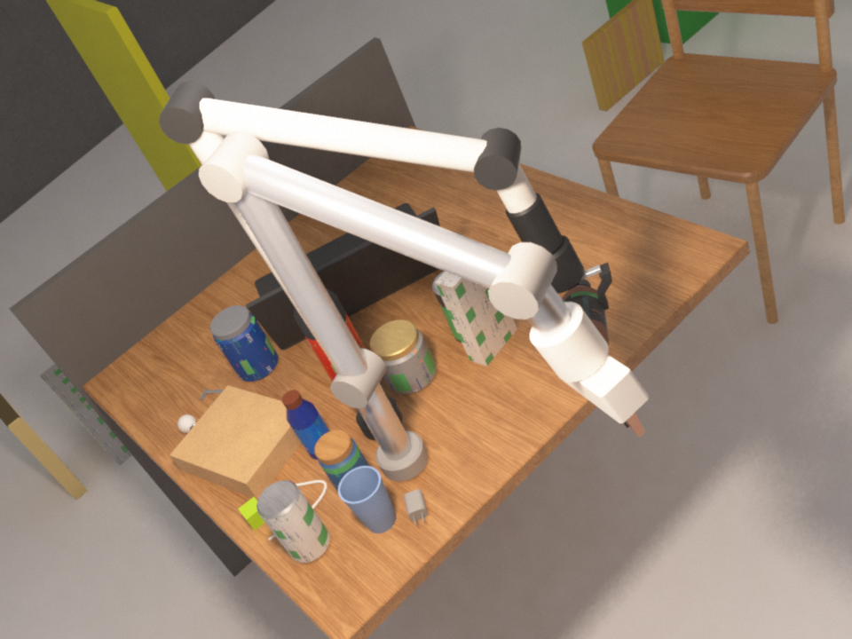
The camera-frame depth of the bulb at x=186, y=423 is 5.8 ft.
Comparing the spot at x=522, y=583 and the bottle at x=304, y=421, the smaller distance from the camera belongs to the bottle at x=304, y=421.
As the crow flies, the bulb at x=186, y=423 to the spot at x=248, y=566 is 2.6 ft.
